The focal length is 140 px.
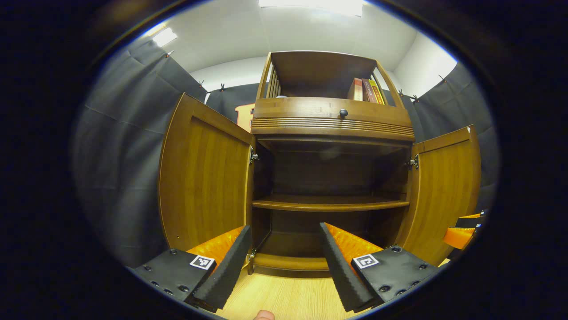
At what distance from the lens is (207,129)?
0.248 m

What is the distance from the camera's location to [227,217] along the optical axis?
1.015 feet

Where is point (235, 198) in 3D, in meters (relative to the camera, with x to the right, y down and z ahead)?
(-0.127, 0.109, 0.355)

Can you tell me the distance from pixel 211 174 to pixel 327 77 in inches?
35.39

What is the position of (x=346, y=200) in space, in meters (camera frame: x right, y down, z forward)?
(0.247, 0.169, 0.493)

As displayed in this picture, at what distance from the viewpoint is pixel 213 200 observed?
26.6 centimetres

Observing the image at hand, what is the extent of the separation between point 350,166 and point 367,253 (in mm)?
699

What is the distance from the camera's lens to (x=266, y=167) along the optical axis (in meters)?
0.604

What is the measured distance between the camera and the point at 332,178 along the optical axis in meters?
0.716

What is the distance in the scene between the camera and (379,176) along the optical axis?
2.010 feet

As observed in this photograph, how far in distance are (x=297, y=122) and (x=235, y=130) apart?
0.191 metres

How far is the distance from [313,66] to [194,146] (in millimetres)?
825

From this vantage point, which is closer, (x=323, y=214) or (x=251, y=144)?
(x=251, y=144)

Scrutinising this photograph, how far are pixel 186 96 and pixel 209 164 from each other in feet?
0.523

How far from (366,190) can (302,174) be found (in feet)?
1.254

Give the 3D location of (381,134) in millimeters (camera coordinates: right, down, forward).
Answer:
(318, -102, 372)

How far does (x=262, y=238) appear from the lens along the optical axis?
1.868 ft

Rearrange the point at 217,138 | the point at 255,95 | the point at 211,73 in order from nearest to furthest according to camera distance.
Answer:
the point at 217,138, the point at 255,95, the point at 211,73

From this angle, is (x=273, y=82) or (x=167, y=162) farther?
(x=273, y=82)

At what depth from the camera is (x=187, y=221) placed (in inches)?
7.30

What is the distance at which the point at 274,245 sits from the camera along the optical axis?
600mm

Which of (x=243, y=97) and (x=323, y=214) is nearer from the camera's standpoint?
(x=323, y=214)

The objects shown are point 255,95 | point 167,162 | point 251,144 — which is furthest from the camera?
point 255,95
